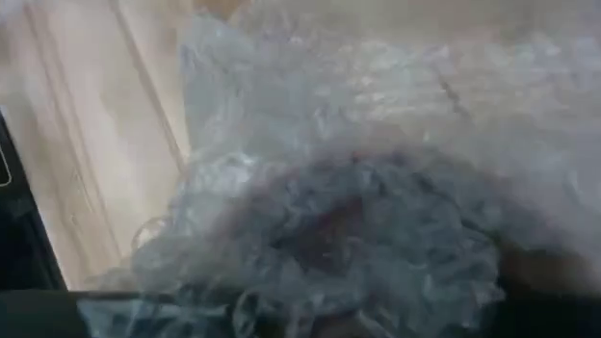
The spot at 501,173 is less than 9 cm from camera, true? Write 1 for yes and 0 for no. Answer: 0
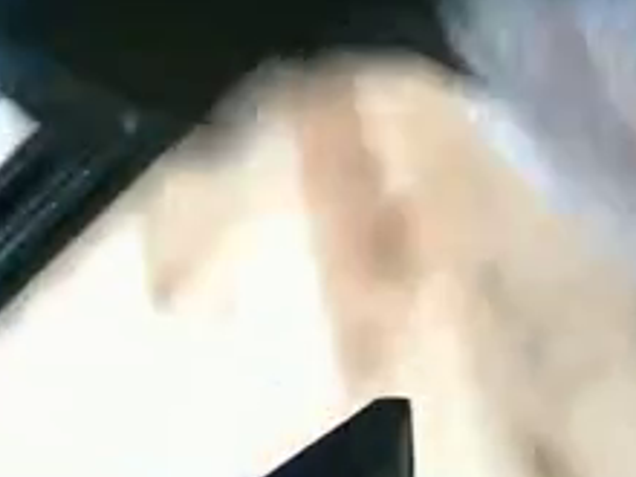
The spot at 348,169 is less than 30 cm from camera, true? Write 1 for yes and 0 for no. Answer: 0
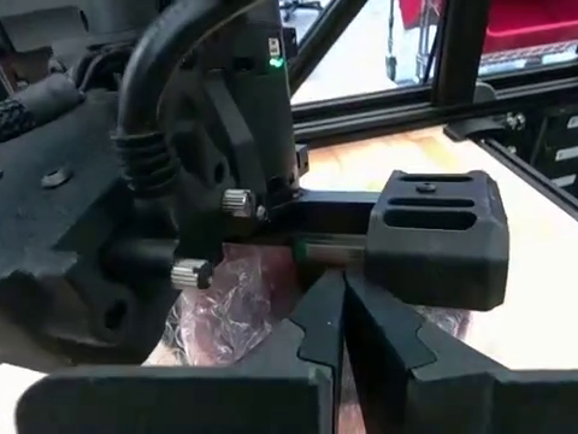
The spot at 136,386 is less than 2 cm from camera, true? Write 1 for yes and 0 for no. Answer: 0
